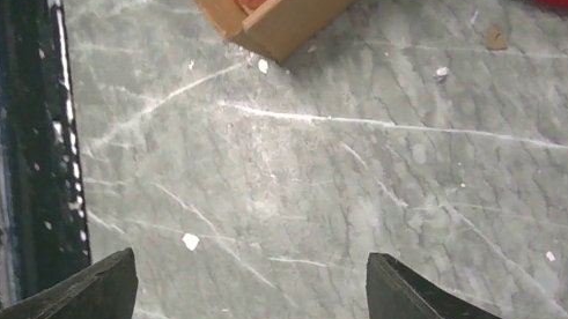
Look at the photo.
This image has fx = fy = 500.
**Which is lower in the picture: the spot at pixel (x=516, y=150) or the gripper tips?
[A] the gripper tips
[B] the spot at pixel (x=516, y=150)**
A

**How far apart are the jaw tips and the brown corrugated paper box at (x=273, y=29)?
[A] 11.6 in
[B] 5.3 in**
B

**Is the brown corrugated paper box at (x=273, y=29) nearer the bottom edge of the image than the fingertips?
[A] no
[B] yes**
A

